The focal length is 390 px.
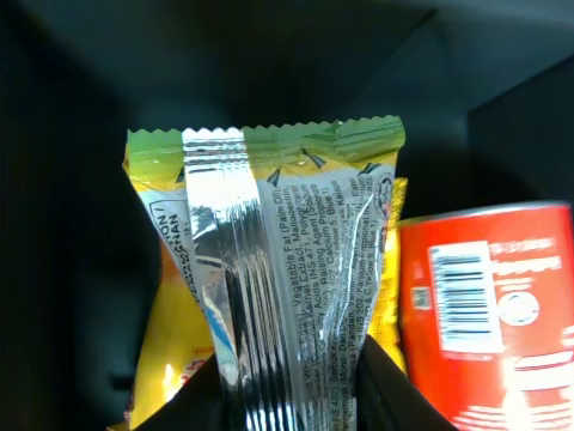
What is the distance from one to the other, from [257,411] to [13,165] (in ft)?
0.319

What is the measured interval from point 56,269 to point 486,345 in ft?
0.491

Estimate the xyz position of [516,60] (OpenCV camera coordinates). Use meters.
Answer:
(0.089, -0.060, 0.147)

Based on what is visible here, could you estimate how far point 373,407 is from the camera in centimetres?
6.8

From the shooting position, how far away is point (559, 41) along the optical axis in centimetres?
13.5

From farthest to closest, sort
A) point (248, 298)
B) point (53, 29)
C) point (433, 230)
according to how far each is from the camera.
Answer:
point (433, 230)
point (53, 29)
point (248, 298)

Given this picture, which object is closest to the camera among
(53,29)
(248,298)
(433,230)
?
(248,298)

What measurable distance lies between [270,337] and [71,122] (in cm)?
12.7

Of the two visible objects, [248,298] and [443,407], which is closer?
[248,298]

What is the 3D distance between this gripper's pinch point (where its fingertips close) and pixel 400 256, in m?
0.066

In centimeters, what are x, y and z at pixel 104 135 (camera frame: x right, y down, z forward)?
(-7.2, -3.2, 15.6)

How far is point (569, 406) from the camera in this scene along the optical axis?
120mm

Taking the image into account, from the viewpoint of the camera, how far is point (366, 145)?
0.301 ft

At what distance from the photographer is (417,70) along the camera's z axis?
0.152 m

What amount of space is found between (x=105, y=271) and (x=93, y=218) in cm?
2.1

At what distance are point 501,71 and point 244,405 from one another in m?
0.159

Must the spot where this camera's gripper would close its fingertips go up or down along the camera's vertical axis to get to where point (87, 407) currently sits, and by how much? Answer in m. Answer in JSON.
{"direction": "down", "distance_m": 0.036}

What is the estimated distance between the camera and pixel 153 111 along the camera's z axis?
0.162m

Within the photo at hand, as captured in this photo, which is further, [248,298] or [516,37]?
[516,37]

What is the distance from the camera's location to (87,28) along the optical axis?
0.115 meters

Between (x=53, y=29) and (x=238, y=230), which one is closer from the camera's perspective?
(x=238, y=230)

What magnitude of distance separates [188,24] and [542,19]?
11.2 cm

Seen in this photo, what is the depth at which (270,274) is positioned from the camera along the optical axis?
0.076 m

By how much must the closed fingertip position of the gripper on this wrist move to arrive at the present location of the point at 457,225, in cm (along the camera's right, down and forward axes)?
(5.6, -3.0, 3.6)

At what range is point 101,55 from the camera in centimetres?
12.9

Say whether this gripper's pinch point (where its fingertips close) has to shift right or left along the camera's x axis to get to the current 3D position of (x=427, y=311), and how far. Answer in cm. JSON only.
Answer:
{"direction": "right", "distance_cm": 4.8}

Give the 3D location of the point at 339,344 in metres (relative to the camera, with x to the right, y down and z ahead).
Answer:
(0.010, 0.025, 0.075)
